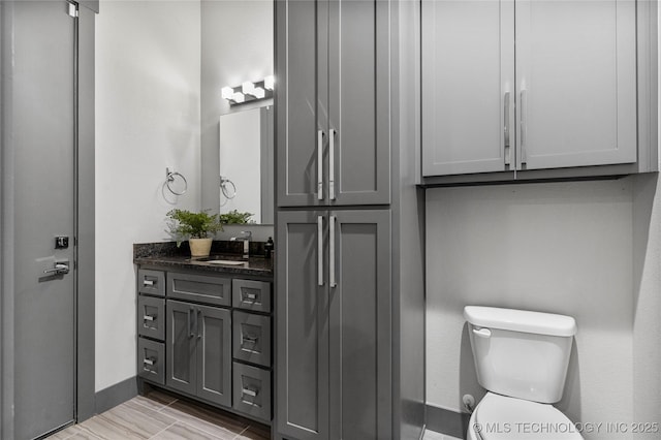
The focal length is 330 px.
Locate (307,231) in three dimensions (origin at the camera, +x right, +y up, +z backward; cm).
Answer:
(-11, -6, -155)

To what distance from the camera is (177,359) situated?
210cm

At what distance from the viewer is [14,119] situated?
66.7 inches

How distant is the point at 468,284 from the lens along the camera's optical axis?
1.81m

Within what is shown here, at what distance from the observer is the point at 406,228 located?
57.7 inches

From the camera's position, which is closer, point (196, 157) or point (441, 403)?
point (441, 403)

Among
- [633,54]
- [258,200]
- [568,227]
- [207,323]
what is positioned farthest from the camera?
[258,200]

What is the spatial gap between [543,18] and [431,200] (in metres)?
0.95

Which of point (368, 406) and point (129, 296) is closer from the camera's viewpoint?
point (368, 406)

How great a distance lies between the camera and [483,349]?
5.24 feet

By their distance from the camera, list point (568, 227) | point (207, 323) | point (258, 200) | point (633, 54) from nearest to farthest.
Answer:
point (633, 54), point (568, 227), point (207, 323), point (258, 200)

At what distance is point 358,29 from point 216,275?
1.49m

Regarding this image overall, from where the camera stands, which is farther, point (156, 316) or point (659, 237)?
point (156, 316)

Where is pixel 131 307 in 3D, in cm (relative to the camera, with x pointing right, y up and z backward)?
(-137, -60, -229)

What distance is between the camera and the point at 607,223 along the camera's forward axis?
5.04 ft

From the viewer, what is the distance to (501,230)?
1.74 meters

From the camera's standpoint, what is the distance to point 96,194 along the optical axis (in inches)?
82.0

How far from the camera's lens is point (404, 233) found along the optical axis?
143 centimetres

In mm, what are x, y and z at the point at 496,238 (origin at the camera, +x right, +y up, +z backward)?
(873, -95, -1747)

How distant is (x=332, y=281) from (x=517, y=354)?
931 millimetres

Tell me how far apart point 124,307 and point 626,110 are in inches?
115

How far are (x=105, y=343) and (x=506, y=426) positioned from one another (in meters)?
2.28

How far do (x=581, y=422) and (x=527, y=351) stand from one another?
0.48m
